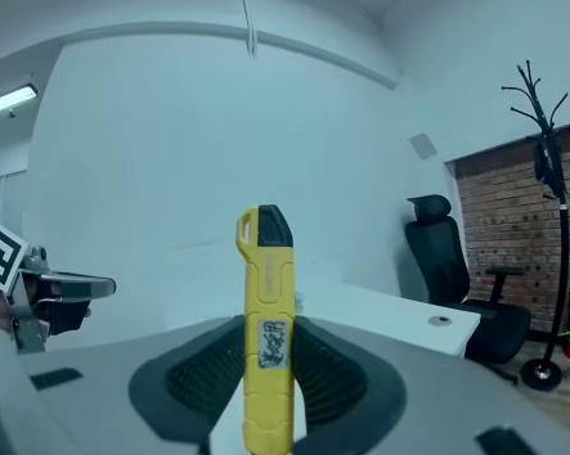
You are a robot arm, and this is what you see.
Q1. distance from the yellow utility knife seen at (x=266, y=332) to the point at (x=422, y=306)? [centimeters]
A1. Roughly 71 centimeters in a straight line.

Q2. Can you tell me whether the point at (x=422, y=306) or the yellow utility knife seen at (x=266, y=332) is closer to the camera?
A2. The yellow utility knife seen at (x=266, y=332), it seems.

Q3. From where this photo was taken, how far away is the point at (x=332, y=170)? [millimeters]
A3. It's 989 millimeters away.

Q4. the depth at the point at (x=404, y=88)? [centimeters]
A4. Approximately 138 centimeters.

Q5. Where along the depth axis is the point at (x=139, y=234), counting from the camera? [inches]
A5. The point at (x=139, y=234) sits about 23 inches away.

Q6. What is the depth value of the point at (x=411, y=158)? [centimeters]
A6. Estimated at 137 centimeters.

